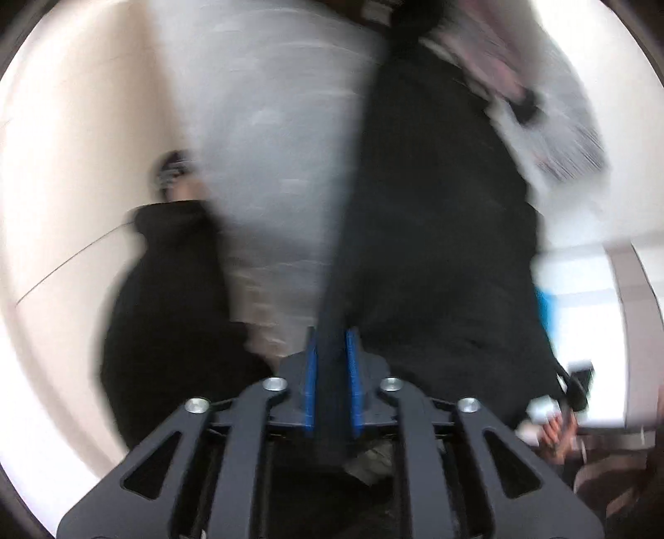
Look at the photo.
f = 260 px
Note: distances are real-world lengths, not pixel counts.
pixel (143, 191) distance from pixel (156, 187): 7.2 cm
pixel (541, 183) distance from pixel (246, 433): 190.8 cm
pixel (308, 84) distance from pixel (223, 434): 29.6 cm
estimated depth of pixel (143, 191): 53.8 cm
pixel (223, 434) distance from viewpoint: 6.9 cm
